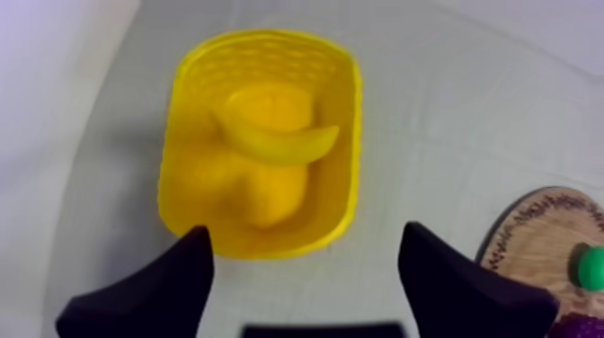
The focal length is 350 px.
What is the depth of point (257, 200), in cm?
42.8
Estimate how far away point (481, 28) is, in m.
0.48
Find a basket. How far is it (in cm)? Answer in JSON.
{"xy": [259, 180], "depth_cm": 43.5}
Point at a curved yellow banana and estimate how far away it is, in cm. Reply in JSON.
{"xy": [292, 148], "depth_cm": 43.1}
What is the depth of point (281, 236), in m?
0.37
